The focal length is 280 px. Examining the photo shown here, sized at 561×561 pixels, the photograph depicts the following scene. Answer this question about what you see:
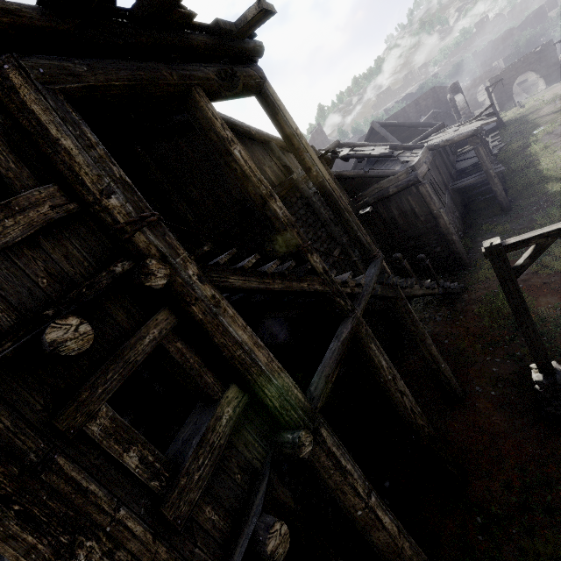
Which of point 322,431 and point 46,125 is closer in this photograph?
point 46,125

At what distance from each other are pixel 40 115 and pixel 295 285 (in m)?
3.63

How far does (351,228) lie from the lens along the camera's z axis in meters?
6.84

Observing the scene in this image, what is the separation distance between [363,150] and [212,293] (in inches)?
566

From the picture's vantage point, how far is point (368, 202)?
14.5 metres

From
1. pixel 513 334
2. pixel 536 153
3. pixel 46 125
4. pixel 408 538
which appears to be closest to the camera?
pixel 46 125

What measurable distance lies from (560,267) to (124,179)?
14.0m

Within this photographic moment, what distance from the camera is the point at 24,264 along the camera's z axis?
2.48 meters

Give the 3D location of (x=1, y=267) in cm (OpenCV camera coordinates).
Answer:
(-236, -11, 237)

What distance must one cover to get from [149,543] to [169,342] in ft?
5.65

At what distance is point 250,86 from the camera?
18.0 ft

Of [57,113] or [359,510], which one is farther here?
[359,510]

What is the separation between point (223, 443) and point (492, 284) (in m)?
12.9

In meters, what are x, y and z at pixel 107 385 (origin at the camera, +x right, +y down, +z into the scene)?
(-1.57, 0.95, 2.54)

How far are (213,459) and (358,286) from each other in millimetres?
4200

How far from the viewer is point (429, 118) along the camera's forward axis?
1647 inches

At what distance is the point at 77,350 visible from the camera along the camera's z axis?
2.19 m

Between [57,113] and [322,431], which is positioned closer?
[57,113]

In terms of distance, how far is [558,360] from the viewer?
304 inches

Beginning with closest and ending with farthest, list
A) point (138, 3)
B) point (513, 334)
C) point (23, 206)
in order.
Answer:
point (23, 206) → point (138, 3) → point (513, 334)

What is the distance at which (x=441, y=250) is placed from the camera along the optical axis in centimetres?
1389

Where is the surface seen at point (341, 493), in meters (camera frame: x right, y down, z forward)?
(0.86, 3.02, 3.97)

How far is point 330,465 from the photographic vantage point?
153 inches
